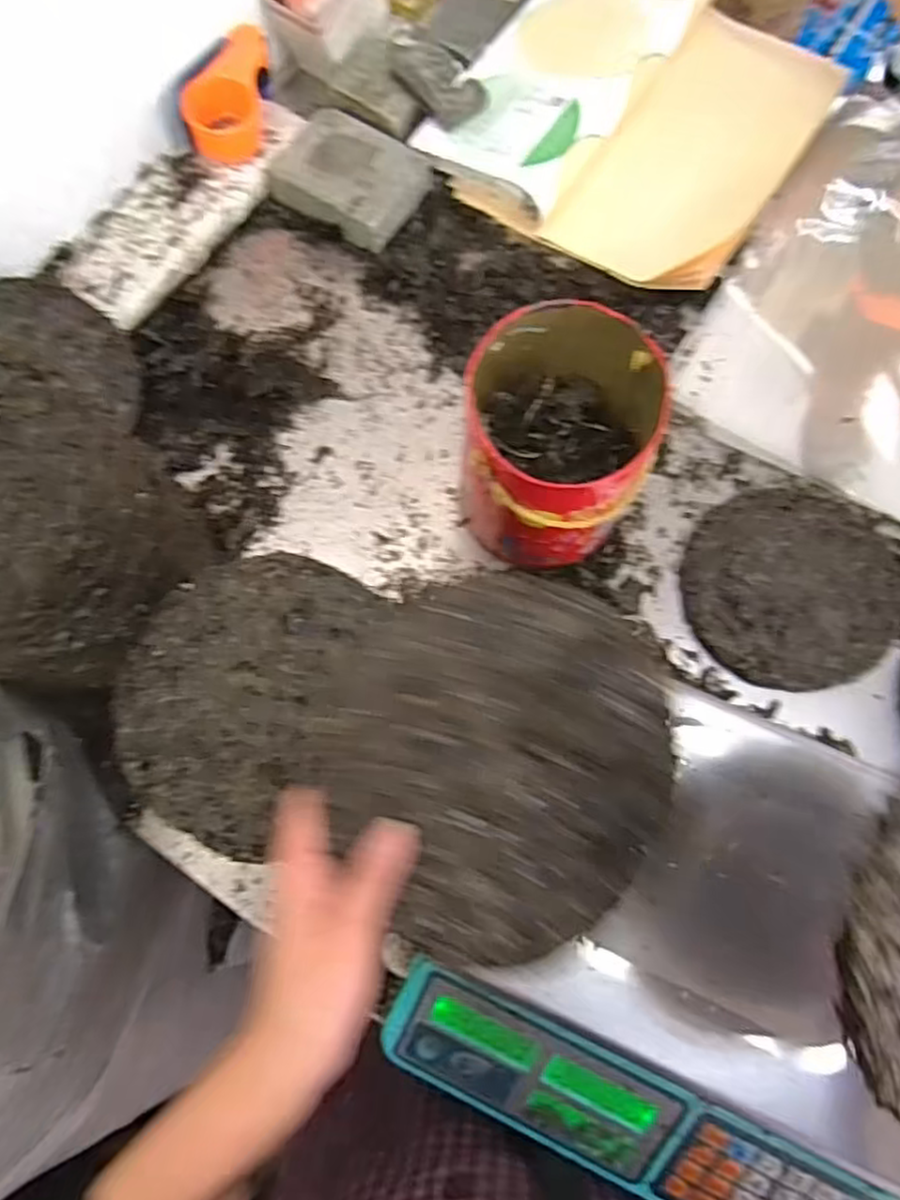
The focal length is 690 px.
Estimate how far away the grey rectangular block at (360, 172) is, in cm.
79.7
